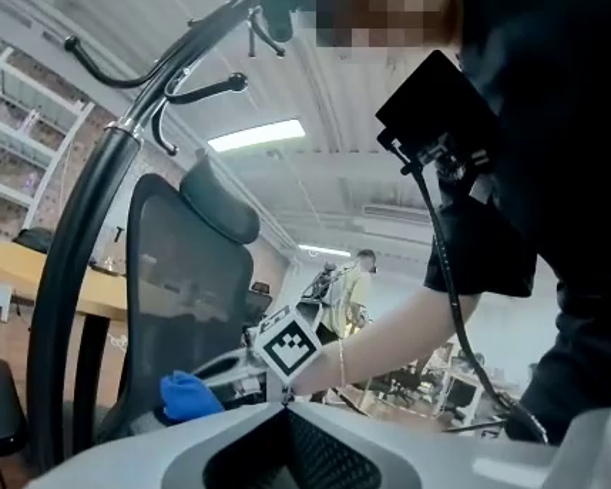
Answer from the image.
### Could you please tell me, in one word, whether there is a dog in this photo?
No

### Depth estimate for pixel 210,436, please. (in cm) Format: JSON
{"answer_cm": 5.4}

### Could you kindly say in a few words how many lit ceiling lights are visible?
Two lights

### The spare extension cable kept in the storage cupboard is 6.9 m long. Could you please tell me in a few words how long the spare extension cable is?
6.9 m

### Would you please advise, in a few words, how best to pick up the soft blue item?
Pinch a fold gently

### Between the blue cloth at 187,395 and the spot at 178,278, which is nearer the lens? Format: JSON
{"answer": "blue cloth"}

